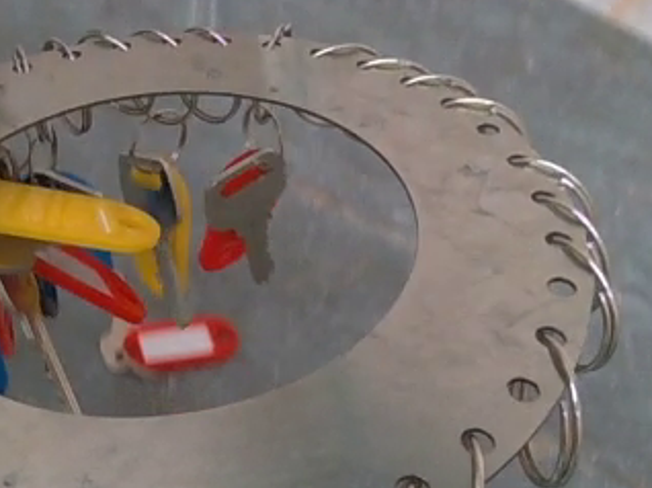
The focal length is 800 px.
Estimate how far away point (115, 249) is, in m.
0.159
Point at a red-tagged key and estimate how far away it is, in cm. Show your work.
Location: (163, 347)
Edges: (126, 353), (237, 335)
Size in the image = √((237 - 126)² + (353 - 335)²) = 112 px
Real size ≈ 4.8 cm
Distance = focal length × real size / size in the image = 800 × 4.8 / 112 = 34.3 cm
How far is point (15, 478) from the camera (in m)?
0.104
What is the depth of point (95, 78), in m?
0.170
